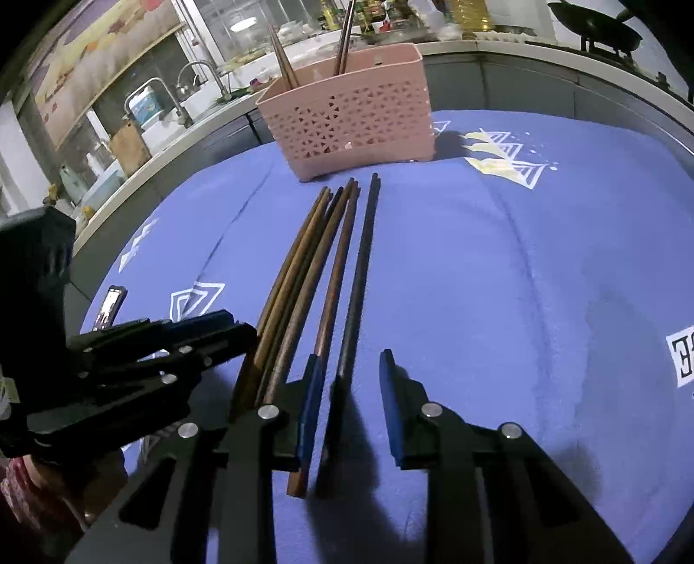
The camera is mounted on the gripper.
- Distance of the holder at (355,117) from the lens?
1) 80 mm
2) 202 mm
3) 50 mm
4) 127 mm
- 2) 202 mm
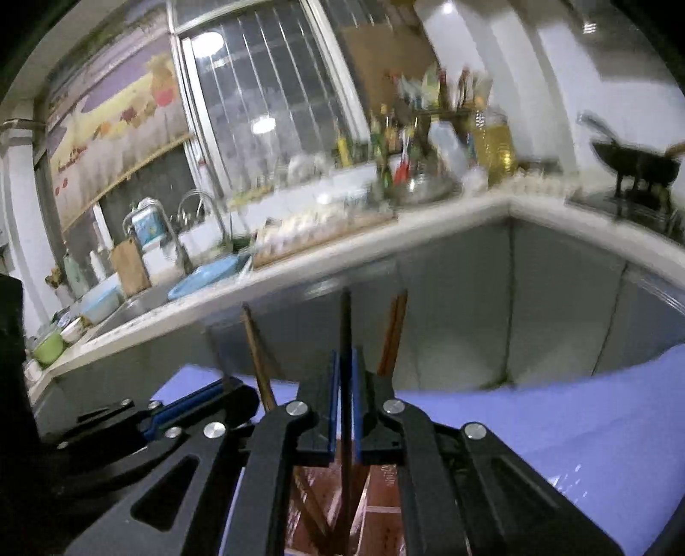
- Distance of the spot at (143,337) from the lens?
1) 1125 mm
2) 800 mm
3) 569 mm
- 3) 569 mm
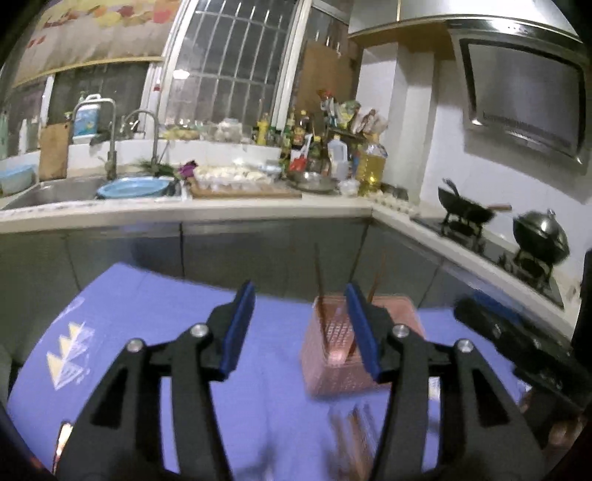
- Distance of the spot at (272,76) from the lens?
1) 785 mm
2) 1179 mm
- 2) 1179 mm
